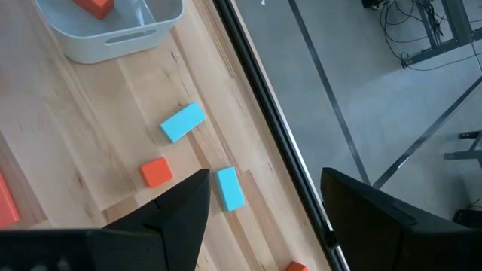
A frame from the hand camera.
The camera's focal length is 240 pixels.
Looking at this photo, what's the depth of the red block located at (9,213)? Roughly 9 in
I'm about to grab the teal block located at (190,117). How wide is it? Roughly 1 in
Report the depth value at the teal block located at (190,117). Roughly 14 in
